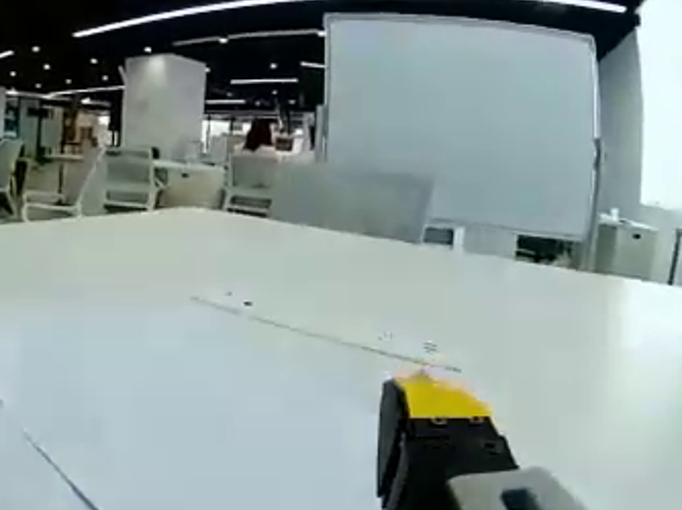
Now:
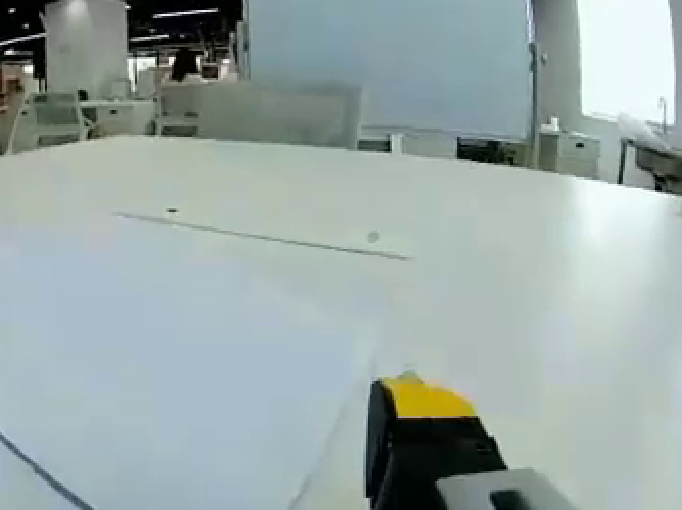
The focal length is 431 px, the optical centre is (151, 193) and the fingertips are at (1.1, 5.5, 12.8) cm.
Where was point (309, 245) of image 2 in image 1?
[369, 351]
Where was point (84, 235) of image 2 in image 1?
[161, 318]
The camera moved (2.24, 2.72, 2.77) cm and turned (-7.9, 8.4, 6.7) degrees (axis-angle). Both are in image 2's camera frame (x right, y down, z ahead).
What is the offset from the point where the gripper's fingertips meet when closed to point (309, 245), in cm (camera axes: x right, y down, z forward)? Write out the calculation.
In image 1: (369, 351)
Lens distortion: too large to triangulate
Estimated depth: about 33.5 cm
Right of the camera: about 12.9 cm
Down from the camera: about 4.3 cm
Offset = (right, down, depth) - fingertips = (12.9, 4.3, 33.5) - (1.1, 5.5, 12.8) = (11.8, -1.2, 20.7) cm
Between the fingers? no
